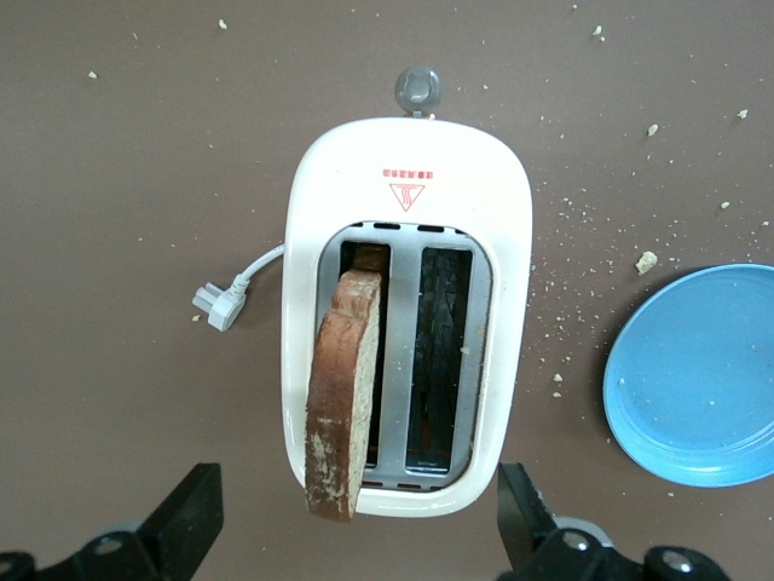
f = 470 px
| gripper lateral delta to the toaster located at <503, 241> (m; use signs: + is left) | -0.07 |
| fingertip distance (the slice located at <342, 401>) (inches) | 1 |
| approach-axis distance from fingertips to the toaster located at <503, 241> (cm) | 8 |
